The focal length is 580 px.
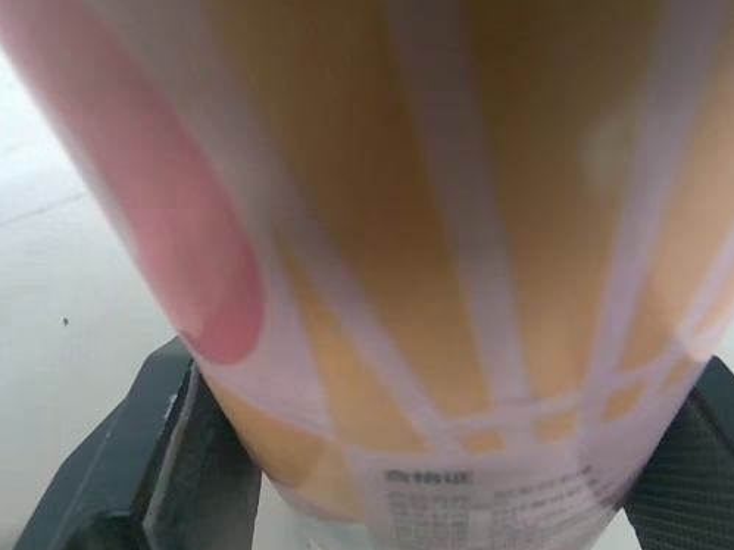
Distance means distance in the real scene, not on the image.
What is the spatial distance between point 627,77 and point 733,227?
0.02m

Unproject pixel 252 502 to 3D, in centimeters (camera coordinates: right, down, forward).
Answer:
(-1.5, 3.0, 7.5)

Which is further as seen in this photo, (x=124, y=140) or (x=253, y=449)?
(x=253, y=449)

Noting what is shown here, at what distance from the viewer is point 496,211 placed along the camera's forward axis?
0.04m

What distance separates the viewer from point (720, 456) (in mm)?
61

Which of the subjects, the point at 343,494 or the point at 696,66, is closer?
the point at 696,66

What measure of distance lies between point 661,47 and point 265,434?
4.9 centimetres

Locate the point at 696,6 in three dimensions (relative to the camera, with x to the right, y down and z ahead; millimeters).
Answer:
(20, -16, 35)

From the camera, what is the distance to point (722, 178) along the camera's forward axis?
45mm

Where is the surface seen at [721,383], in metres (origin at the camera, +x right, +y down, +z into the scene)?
(0.041, 0.013, 0.066)

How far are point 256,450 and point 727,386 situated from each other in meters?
0.06

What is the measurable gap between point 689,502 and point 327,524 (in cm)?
4.2

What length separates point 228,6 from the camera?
0.04 metres

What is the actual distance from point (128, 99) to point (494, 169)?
27 millimetres

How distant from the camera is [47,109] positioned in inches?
1.97

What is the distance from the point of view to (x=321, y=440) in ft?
0.18

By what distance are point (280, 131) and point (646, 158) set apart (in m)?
0.03

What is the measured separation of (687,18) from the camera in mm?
35

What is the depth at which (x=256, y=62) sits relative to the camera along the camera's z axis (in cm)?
3.7

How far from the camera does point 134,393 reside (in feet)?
0.21
